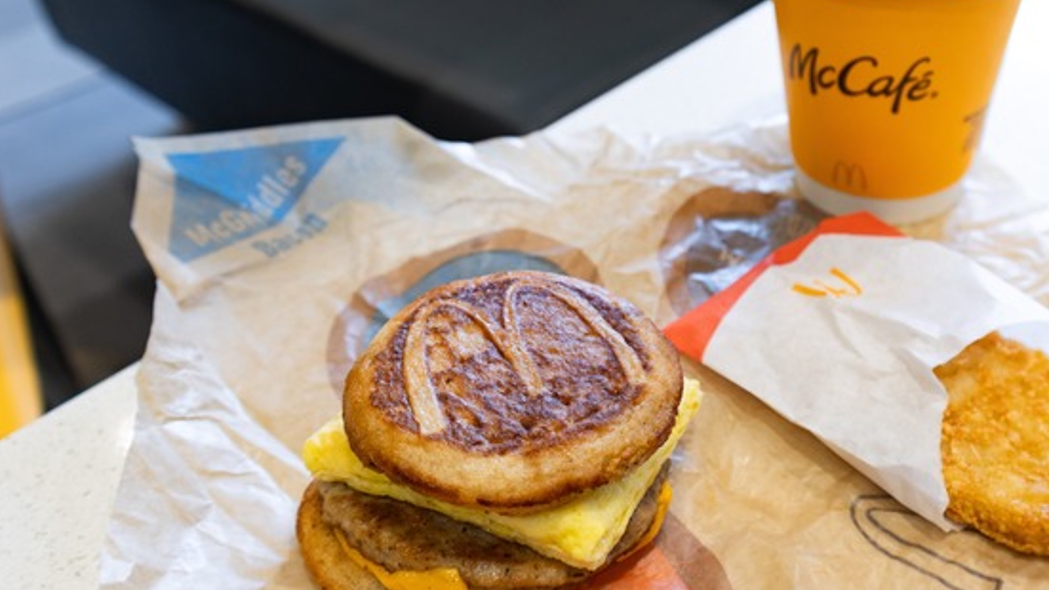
Q1. What's the z-distance of the paper wrapper at (869, 343) from the camera? No need to be exact.
A1. 42 centimeters.

Q2. The top griddle cake bun at (511, 391) is how far from the camera? No need to be exact.
A2. 36 centimeters.

Q3. Find the distance between the breakfast sandwich at (492, 452) and the camera. No need to be exact.
A3. 35 centimeters.

